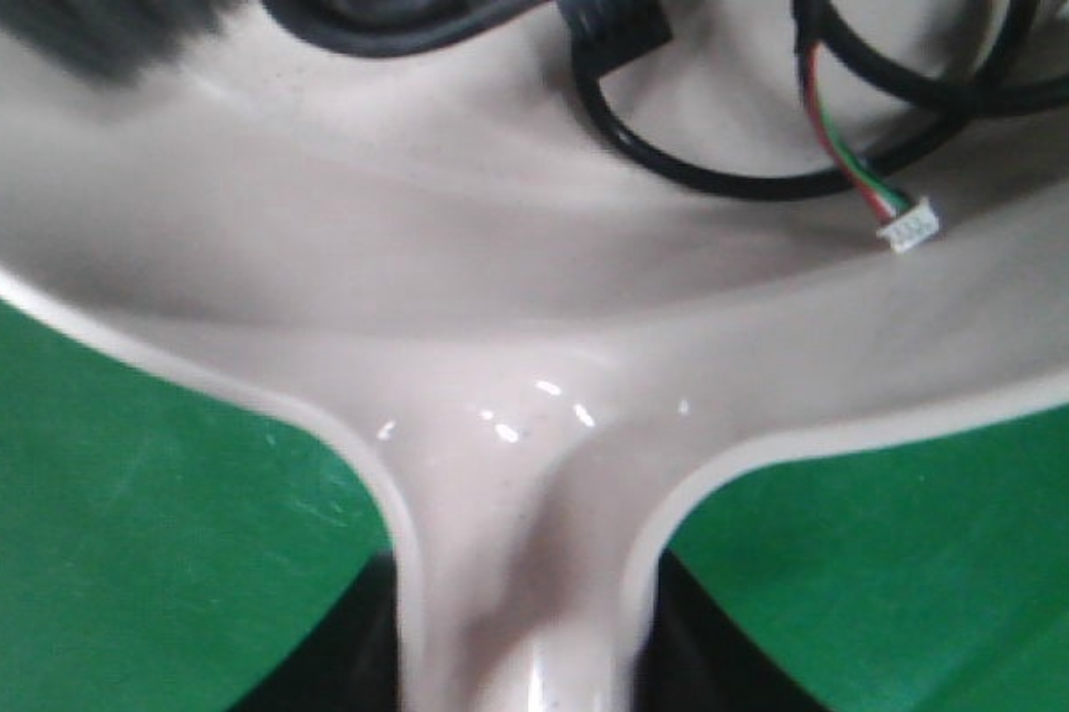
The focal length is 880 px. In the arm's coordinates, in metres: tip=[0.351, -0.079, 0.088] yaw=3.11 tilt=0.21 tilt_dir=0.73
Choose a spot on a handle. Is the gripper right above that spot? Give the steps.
Handle: pixel (523, 678)
Going straight down, the gripper lands at: (526, 607)
Error right in the picture ≈ 0.003 m
Error up in the picture ≈ 0.012 m (as if seen from straight overhead; perspective puts the point's pixel below the landing spot)
Picture right, in the arm's axes = (cos(yaw), sin(yaw)) = (cos(3.11), sin(3.11)) = (-1.000, 0.032)
Picture up, in the arm's axes = (-sin(yaw), cos(yaw)) = (-0.032, -1.000)
Move = error right * picture right + error up * picture up = 0.003 * (-1.000, 0.032) + 0.012 * (-0.032, -1.000) = (-0.003, -0.012) m
New position = tip + move = (0.351, -0.079) + (-0.003, -0.012) = (0.348, -0.091) m
Distance to move = sqrt((-0.003)^2 + (-0.012)^2) = 0.012 m
Lined up (within 0.02 m)? 0.012 < 0.02, so yes
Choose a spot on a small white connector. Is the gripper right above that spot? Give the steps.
Small white connector: pixel (907, 225)
Going straight down, the gripper lands at: (526, 607)
Error right in the picture ≈ 0.046 m
Error up in the picture ≈ 0.047 m
Picture right, in the arm's axes = (cos(yaw), sin(yaw)) = (cos(3.11), sin(3.11)) = (-1.000, 0.032)
Picture up, in the arm's axes = (-sin(yaw), cos(yaw)) = (-0.032, -1.000)
Move = error right * picture right + error up * picture up = 0.046 * (-1.000, 0.032) + 0.047 * (-0.032, -1.000) = (-0.048, -0.046) m
New position = tip + move = (0.351, -0.079) + (-0.048, -0.046) = (0.303, -0.125) m
Distance to move = sqrt((-0.048)^2 + (-0.046)^2) = 0.066 m
Lined up (within 0.02 m)? 0.066 >= 0.02, so no
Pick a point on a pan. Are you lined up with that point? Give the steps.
Pan: pixel (423, 234)
Going straight down, the gripper lands at: (526, 607)
Error right in the picture ≈ -0.023 m
Error up in the picture ≈ 0.037 m
Picture right, in the arm's axes = (cos(yaw), sin(yaw)) = (cos(3.11), sin(3.11)) = (-1.000, 0.032)
Picture up, in the arm's axes = (-sin(yaw), cos(yaw)) = (-0.032, -1.000)
Move = error right * picture right + error up * picture up = -0.023 * (-1.000, 0.032) + 0.037 * (-0.032, -1.000) = (0.022, -0.038) m
New position = tip + move = (0.351, -0.079) + (0.022, -0.038) = (0.373, -0.117) m
Distance to move = sqrt(0.022^2 + (-0.038)^2) = 0.044 m
Lined up (within 0.02 m)? 0.044 >= 0.02, so no
